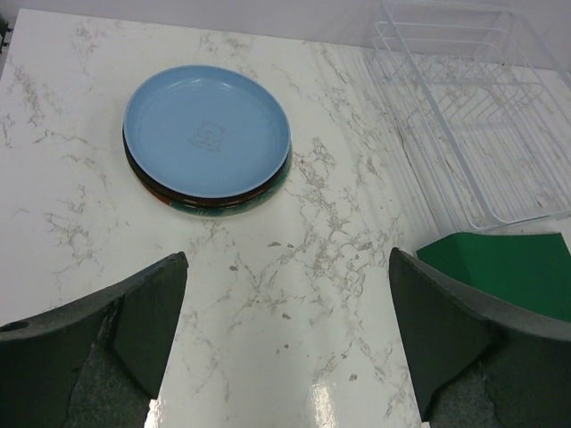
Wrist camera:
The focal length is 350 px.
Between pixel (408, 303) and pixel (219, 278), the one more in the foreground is pixel (408, 303).
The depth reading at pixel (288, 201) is 48.3 cm.
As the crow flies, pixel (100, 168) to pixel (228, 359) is 28.4 cm.
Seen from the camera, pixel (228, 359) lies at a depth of 38.1 cm.
